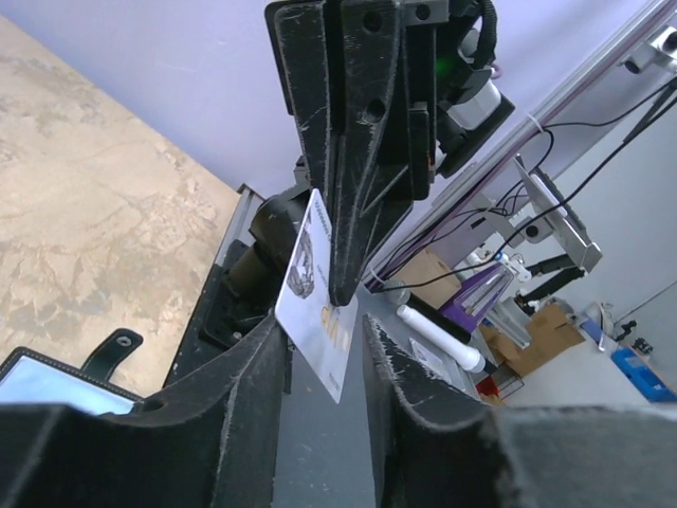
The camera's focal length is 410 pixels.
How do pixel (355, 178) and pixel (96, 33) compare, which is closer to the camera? pixel (355, 178)
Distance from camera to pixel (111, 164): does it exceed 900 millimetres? no
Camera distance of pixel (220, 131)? approx. 674 millimetres
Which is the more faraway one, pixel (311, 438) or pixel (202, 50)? pixel (202, 50)
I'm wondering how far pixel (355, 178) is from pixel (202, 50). approx. 569 millimetres
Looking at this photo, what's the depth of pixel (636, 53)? approx. 639 millimetres
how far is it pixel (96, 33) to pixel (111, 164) approx. 243 millimetres
